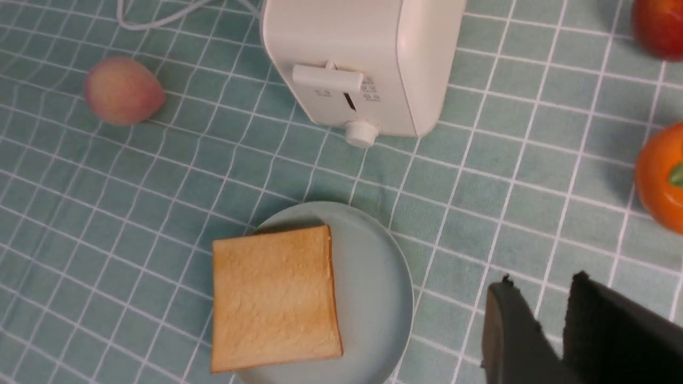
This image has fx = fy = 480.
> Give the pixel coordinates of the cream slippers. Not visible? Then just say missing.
missing
> What is the distance between the camera and the surface at (x=9, y=106)? (in cm) Round it. Digits only.
67
> At which pixel can you see a plate, and how far away, in cm? Not visible? Then just say missing.
(x=373, y=288), 45 cm
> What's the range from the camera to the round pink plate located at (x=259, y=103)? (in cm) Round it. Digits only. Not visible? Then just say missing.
missing
> So how far is the surface at (x=447, y=285) from the surface at (x=98, y=232)? (in cm) Round it. Digits only.
40
